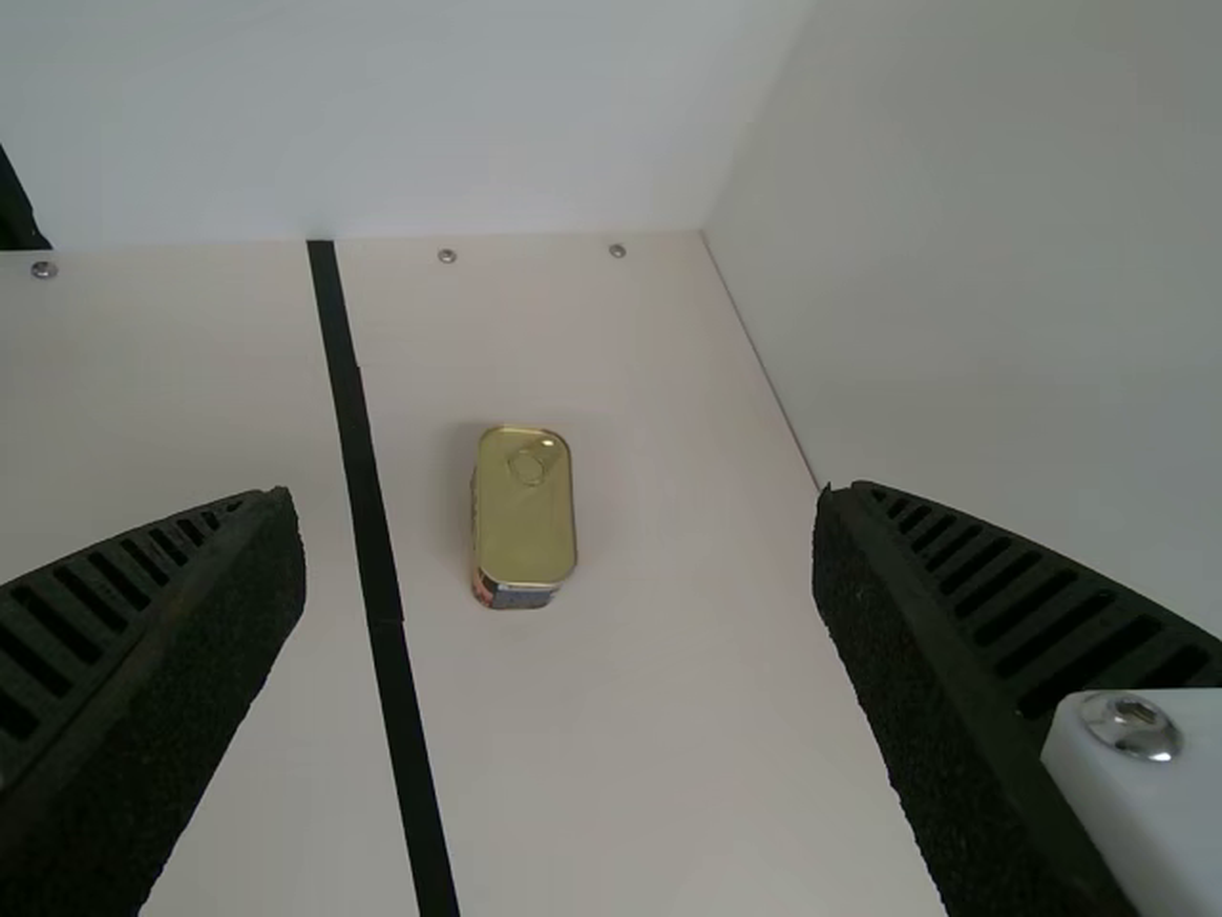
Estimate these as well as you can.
**width of the tin seen at column 526, row 514?
(A) 9.0 centimetres (B) 5.7 centimetres**
B

**Could you tell me how long the tin seen at column 526, row 514 is in the real world?
(A) 1.3 centimetres (B) 5.3 centimetres (C) 10.6 centimetres (D) 2.6 centimetres**
C

**Checking: how far is the tin seen at column 526, row 514 from my camera right now?
(A) 42.5 centimetres (B) 64.5 centimetres**
A

